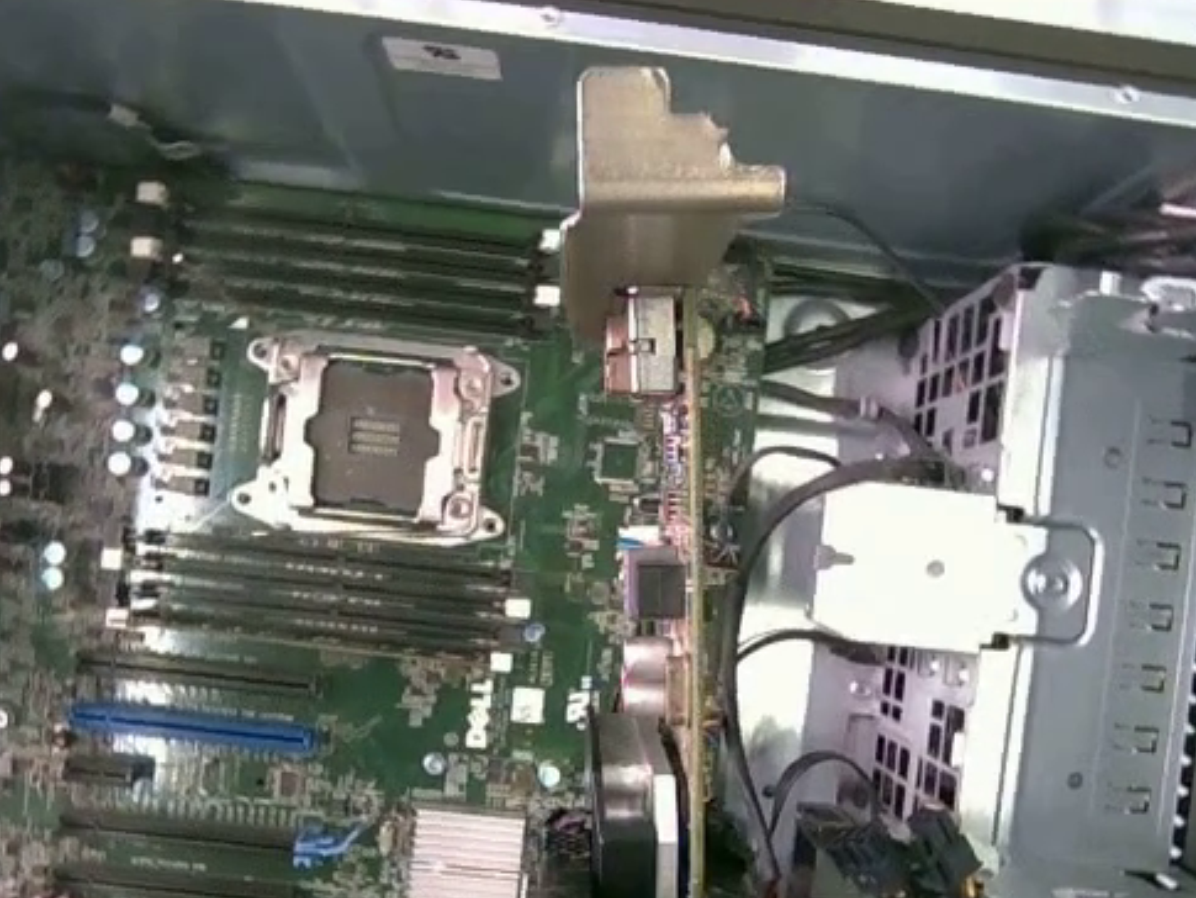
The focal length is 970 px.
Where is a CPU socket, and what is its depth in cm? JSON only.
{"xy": [378, 425], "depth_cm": 36.7}
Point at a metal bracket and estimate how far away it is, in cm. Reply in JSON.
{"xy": [667, 196], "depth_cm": 12.0}
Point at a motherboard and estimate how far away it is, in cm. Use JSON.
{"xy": [329, 536], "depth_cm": 36.7}
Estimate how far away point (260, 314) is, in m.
0.37
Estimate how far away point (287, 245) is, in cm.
36.6
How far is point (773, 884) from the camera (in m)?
0.35
